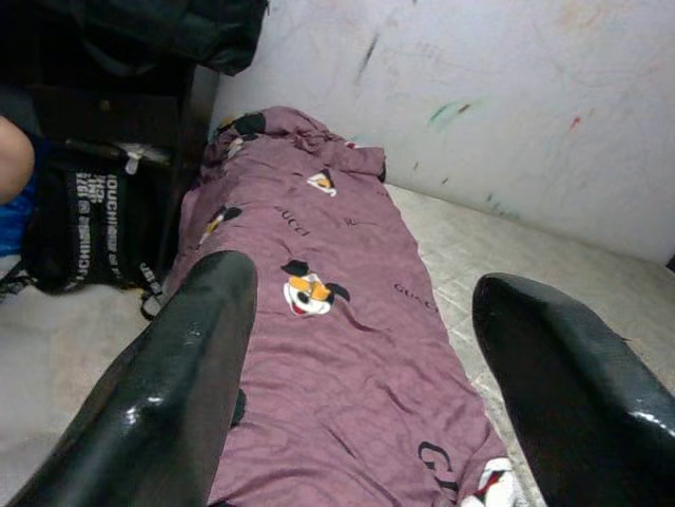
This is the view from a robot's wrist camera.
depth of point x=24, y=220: 42.1 in.
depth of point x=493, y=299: 3.7 in.
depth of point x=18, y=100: 35.9 in.
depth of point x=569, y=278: 50.5 in.
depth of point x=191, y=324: 2.7 in.
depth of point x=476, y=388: 27.9 in.
